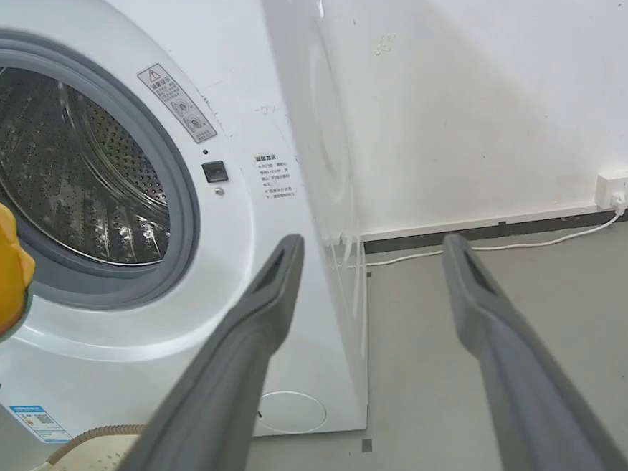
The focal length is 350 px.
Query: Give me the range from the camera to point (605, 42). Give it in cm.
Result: Point (605, 42) sits about 66.0 cm away.
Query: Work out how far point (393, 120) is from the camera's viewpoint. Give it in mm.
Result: It's 824 mm away.
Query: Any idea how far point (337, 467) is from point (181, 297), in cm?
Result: Close to 36.2 cm.
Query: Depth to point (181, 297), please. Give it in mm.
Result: The camera is 488 mm from point (181, 297).
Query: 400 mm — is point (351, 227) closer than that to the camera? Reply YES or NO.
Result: NO
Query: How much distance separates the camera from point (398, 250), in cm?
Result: Roughly 100.7 cm.
